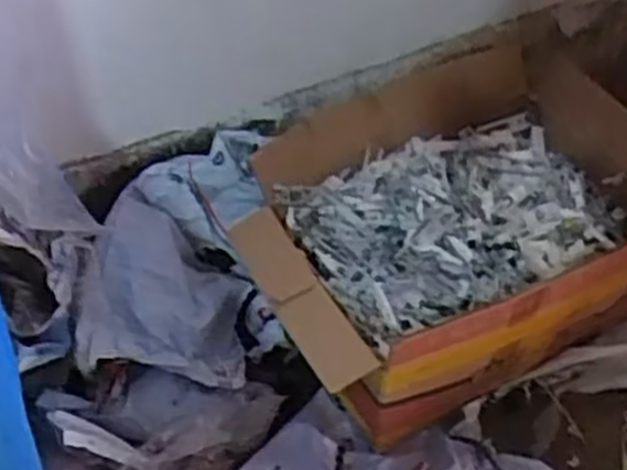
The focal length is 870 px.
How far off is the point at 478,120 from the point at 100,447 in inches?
25.22

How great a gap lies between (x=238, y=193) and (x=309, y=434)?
311 mm

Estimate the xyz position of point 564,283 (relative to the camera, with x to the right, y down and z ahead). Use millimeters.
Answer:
(269, 52, 926)

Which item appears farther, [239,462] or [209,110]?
[209,110]

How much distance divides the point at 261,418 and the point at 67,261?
0.293 m

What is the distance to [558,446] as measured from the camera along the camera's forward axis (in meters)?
1.060

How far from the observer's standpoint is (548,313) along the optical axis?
963 millimetres

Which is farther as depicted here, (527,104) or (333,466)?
(527,104)

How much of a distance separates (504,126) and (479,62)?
9.1 centimetres

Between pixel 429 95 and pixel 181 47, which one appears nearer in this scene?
pixel 181 47

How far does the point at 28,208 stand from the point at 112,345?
0.184 meters

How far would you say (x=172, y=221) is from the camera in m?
1.069

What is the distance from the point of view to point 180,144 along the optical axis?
1.103m

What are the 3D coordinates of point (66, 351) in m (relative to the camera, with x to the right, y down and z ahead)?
(-0.269, 0.127, 0.958)

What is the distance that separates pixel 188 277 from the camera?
1064mm

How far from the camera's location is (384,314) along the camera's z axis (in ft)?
3.273

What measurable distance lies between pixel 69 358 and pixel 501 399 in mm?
528

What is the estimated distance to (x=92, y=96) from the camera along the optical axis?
109.3cm

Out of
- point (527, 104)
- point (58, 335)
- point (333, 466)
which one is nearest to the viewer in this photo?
point (58, 335)

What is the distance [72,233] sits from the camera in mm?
992

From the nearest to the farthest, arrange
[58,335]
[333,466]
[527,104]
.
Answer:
1. [58,335]
2. [333,466]
3. [527,104]

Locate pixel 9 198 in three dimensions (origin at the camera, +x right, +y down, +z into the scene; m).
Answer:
(-0.329, -0.039, 0.952)

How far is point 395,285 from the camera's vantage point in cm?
100.8
